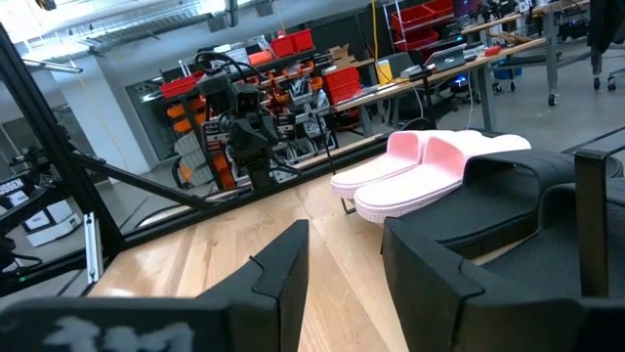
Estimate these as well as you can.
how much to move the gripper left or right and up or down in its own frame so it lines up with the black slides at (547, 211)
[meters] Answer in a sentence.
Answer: The alignment correction needed for the black slides at (547, 211) in the gripper's own frame is 0.173 meters right and 0.056 meters down.
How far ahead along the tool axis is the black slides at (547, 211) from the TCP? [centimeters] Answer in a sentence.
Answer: The gripper's remaining advance to be level with the black slides at (547, 211) is 12.6 centimeters.
